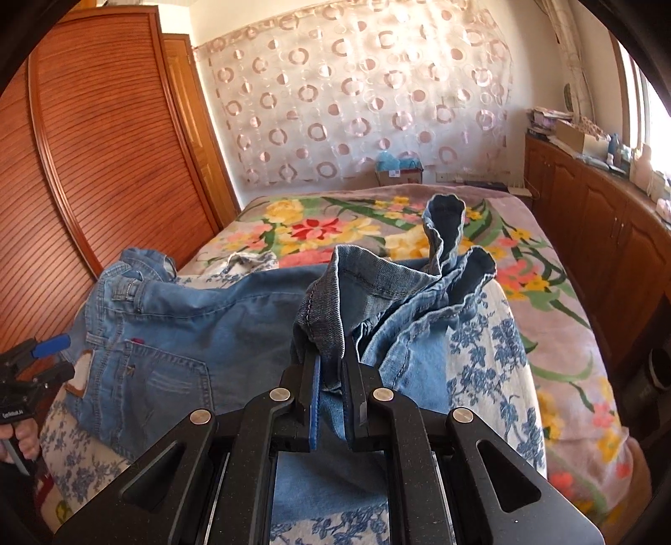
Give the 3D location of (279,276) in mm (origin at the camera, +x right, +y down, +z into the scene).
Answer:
(-56, -2, 291)

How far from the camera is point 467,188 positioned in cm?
109.8

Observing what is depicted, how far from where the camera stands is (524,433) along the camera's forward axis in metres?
0.136

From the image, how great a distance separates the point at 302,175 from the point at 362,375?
81.96 inches

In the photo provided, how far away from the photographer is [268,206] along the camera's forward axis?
126.7 cm

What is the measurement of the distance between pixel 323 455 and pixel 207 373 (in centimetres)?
13.6

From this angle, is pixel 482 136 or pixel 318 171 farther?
pixel 318 171

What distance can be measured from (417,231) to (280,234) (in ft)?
1.819

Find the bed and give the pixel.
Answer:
(559,349)

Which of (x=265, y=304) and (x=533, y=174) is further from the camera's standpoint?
(x=533, y=174)

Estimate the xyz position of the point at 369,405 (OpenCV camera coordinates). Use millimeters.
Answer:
(13, 39, 71)

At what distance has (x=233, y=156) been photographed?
6.436 feet

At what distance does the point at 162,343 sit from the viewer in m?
0.252

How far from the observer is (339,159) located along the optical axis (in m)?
1.816

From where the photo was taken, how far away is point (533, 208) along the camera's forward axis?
1.411 metres

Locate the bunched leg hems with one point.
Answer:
[365, 302]

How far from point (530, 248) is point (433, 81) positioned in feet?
4.414

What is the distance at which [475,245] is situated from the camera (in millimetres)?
769

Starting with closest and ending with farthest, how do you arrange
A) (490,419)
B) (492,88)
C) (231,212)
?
(490,419) < (492,88) < (231,212)
